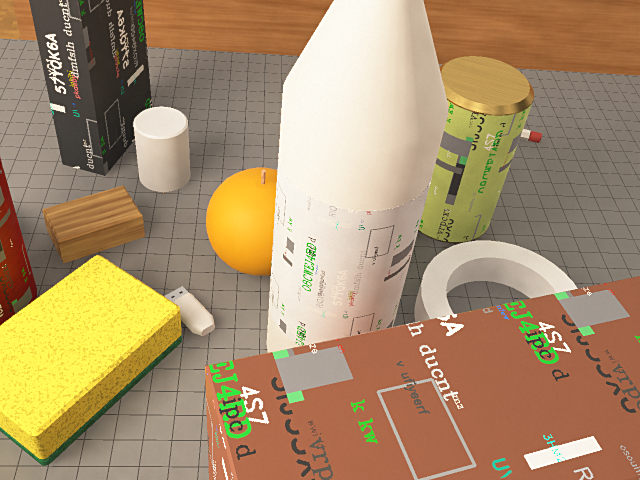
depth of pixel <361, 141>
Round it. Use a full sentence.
From the viewpoint of this photo, pixel <361, 141> is 12 inches away.

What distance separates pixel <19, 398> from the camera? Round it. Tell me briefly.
The camera is separated from pixel <19, 398> by 15 inches.

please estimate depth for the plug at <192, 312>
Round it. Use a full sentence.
Along the camera's viewing axis, the plug at <192, 312> is 18 inches out.

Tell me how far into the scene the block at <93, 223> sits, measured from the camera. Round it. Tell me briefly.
The depth at the block at <93, 223> is 19 inches.

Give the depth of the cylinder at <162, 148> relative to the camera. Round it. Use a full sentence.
From the lens, the cylinder at <162, 148> is about 20 inches away.

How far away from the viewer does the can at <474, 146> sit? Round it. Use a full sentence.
The range from the camera to the can at <474, 146> is 18 inches.

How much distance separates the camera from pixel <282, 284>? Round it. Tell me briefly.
From the lens, pixel <282, 284> is about 15 inches away.

